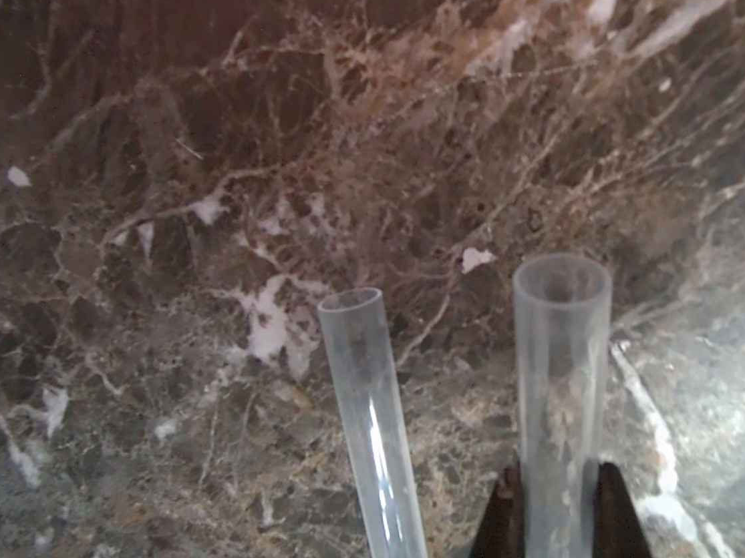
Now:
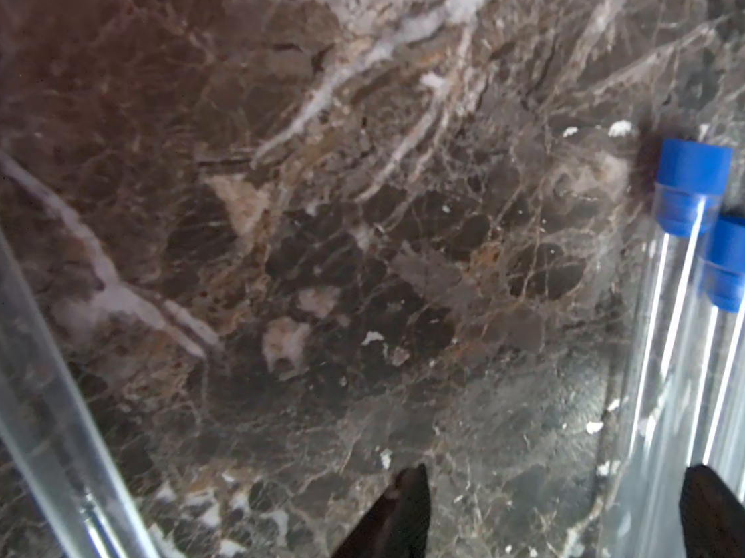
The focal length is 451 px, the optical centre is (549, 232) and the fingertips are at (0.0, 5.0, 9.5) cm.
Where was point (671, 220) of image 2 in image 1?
out of view
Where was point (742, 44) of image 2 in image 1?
out of view
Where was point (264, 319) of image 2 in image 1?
out of view
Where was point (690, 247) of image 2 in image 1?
out of view
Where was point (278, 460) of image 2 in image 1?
out of view
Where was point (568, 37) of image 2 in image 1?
out of view
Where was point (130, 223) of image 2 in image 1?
[712, 456]
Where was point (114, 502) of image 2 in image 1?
out of view
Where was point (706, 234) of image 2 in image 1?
out of view
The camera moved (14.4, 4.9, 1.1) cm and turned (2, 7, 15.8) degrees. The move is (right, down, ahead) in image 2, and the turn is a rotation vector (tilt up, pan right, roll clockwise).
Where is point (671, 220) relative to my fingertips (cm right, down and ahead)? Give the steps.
In image 1: out of view, so can't triangulate
Depth ~ 10.3 cm
Right of the camera = (x - centre x) * depth / focal length = (671 - 549) * 10.3 / 451 = 2.8 cm
Down from the camera = (y - centre y) * depth / focal length = (220 - 232) * 10.3 / 451 = -0.3 cm
From the fingertips = (right, down, depth) - fingertips = (2.8, -0.3, 10.3) - (0.0, 5.0, 9.5) = (2.8, -5.3, 0.8) cm
Between the fingers? no
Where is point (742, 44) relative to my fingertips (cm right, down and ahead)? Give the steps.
In image 1: out of view, so can't triangulate
Depth ~ 10.7 cm
Right of the camera ~ 4.6 cm
Down from the camera ~ -4.2 cm
From the fingertips = (right, down, depth) - fingertips = (4.6, -4.2, 10.7) - (0.0, 5.0, 9.5) = (4.6, -9.2, 1.2) cm
Between the fingers? no
